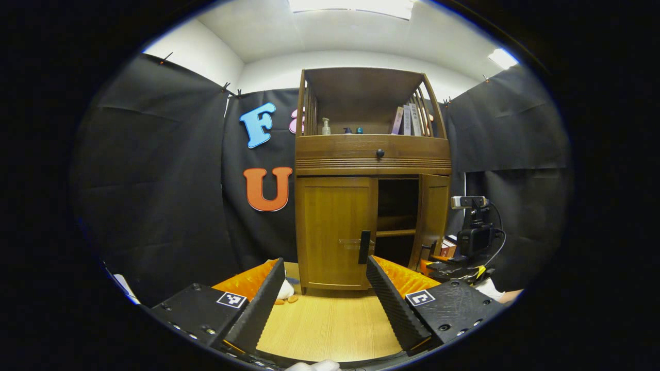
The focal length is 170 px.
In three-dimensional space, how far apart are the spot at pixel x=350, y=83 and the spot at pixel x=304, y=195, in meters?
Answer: Roughly 0.616 m.
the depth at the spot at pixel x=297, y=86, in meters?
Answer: Roughly 0.974 m.
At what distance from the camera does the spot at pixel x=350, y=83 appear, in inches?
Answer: Roughly 24.4 in.
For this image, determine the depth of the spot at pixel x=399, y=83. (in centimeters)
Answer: Roughly 56.3 cm.
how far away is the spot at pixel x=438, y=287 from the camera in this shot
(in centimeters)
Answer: Roughly 6.5 cm.
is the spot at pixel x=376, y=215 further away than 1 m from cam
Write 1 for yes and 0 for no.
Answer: 0
